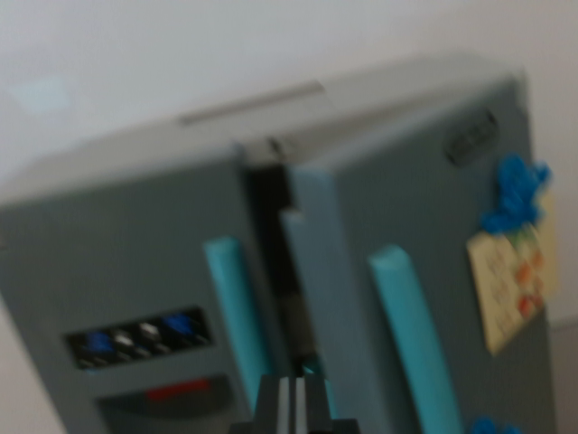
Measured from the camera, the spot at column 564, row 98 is 50 cm away.
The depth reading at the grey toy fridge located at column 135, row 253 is 30 cm.
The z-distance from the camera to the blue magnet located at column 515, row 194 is 30 cm.
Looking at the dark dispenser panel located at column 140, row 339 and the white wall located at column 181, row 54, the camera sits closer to the dark dispenser panel.
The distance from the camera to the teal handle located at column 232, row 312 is 30 cm.
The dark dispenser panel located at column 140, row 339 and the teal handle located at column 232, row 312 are 6 cm apart.
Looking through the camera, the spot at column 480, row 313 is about 30 cm away.
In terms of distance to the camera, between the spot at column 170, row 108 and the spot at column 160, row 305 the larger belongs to the spot at column 170, row 108.
